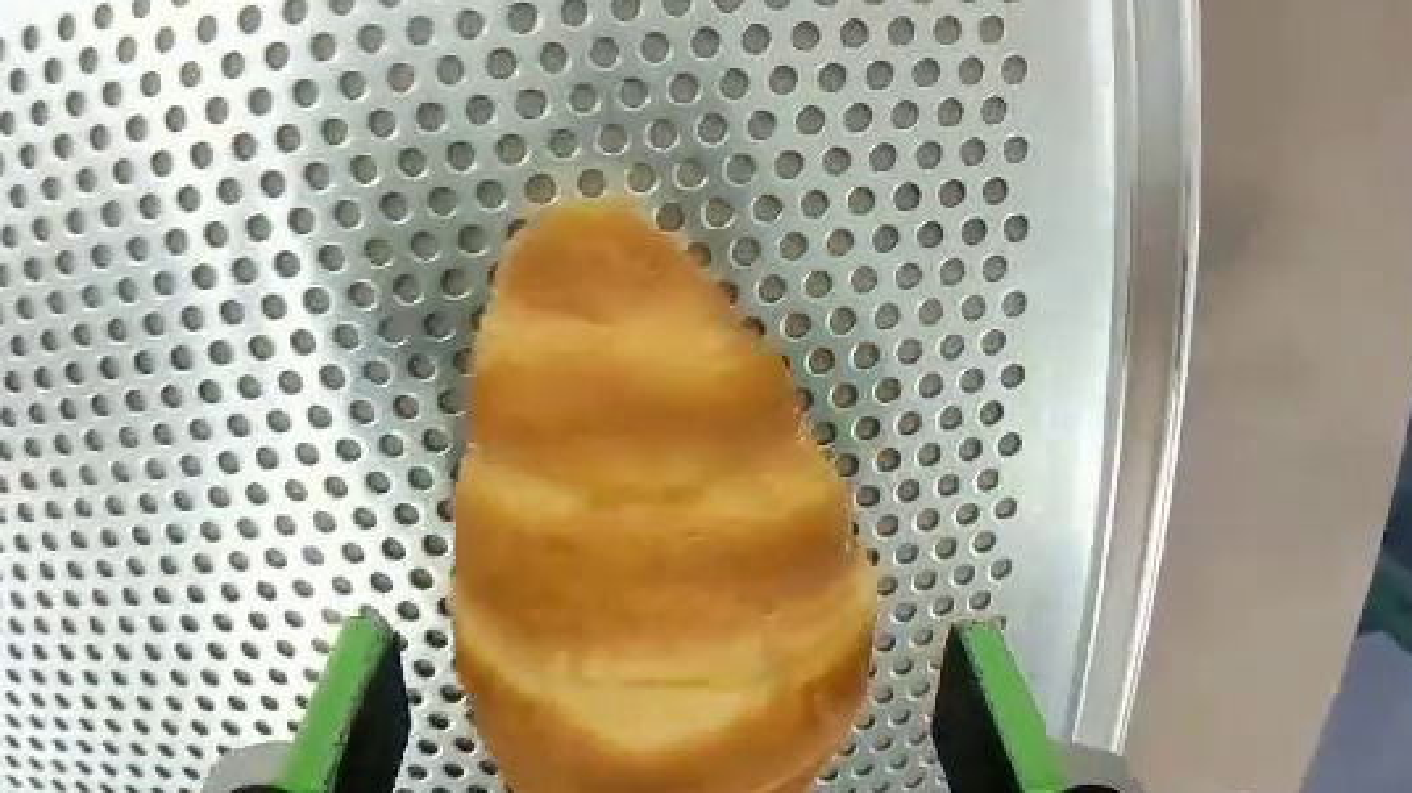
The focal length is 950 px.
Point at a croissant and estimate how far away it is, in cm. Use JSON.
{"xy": [654, 565], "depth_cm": 12.6}
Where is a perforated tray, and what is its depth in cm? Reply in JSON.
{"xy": [90, 254], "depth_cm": 14.8}
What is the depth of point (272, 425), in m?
0.162
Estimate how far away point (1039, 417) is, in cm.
17.0
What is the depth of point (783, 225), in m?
0.154
